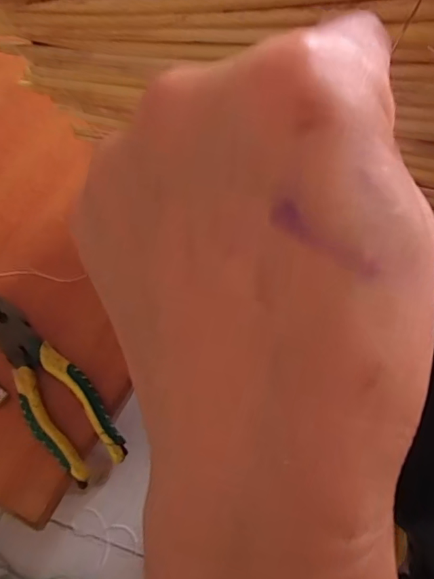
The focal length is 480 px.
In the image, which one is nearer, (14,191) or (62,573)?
(14,191)

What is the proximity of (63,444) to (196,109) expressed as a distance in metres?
0.374

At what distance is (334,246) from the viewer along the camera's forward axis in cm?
7.8

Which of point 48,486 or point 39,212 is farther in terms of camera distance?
point 39,212

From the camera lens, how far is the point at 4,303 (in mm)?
462

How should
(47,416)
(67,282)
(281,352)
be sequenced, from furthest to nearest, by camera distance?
(67,282) > (47,416) > (281,352)

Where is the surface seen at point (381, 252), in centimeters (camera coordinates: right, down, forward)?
(2.8, -0.6, 8.1)

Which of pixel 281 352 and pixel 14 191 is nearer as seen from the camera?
pixel 281 352

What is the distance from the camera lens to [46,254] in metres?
0.486

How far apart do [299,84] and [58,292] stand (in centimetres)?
43.0

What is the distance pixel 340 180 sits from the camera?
0.079 metres

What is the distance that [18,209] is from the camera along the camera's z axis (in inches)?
19.66

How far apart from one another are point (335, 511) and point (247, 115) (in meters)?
0.067

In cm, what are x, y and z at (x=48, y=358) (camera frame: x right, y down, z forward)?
(-14.3, 5.8, 43.7)

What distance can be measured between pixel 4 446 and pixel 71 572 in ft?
0.898

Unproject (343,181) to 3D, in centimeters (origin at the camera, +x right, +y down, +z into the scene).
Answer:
(2.1, -1.8, 7.9)

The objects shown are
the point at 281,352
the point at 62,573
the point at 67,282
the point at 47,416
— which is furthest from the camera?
the point at 62,573

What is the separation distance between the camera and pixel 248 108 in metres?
0.081

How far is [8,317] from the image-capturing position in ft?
1.504

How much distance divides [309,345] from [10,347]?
1.354 feet

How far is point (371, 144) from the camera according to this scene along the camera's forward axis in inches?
3.17

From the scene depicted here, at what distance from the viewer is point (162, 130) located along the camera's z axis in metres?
0.091
